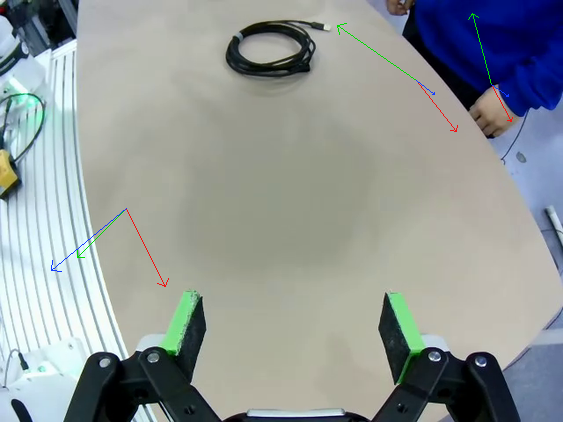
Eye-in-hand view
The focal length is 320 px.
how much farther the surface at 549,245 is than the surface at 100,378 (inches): 49.8
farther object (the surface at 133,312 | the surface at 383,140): surface at 383,140
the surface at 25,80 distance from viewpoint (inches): 22.7
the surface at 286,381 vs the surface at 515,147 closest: surface at 286,381
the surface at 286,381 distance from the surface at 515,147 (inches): 77.7
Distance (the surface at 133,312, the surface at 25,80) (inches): 28.4
